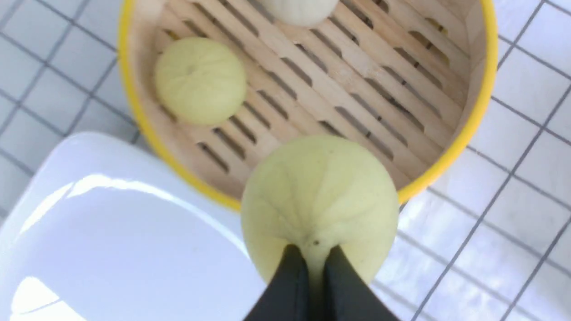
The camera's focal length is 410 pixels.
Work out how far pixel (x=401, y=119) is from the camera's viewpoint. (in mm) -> 271
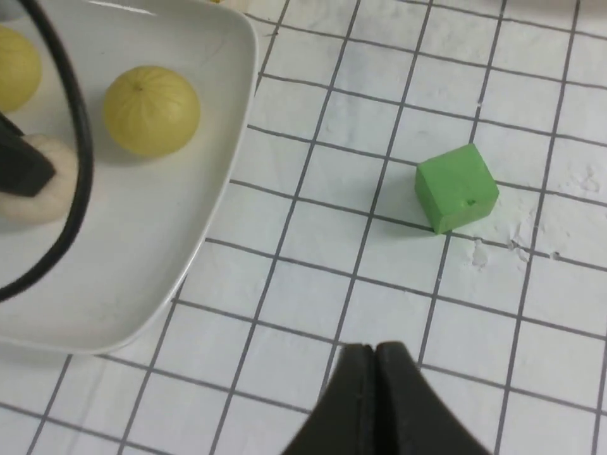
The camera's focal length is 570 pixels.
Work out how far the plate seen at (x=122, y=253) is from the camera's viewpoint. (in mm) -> 349
